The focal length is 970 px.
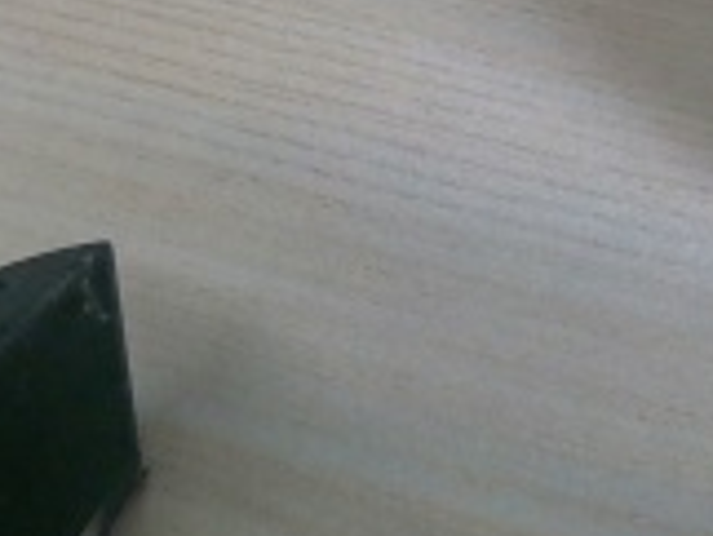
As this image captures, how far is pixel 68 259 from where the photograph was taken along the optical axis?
8.1 centimetres

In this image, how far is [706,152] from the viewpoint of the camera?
4.22 inches

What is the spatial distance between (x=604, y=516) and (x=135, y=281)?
0.057 m

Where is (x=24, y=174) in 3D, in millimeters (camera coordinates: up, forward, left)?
(11, 119, 38)

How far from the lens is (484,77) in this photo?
0.379 feet

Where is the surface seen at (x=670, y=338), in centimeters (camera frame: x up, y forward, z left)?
(-0.8, 9.9, -3.4)

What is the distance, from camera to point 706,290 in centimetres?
10.1

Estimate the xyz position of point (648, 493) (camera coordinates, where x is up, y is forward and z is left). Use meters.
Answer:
(-0.022, 0.094, -0.029)

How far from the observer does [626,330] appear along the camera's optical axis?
100mm

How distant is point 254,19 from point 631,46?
4.8 centimetres

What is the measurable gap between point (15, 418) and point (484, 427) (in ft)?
0.150

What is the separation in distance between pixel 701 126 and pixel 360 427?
0.172 ft

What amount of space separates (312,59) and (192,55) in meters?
0.015

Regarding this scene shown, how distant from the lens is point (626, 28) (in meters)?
0.116

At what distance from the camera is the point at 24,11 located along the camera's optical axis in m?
0.129

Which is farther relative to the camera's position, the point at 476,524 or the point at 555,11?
the point at 555,11

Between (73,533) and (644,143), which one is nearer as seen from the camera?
(73,533)

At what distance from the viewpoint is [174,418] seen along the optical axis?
0.105m

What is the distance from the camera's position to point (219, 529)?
0.099 meters
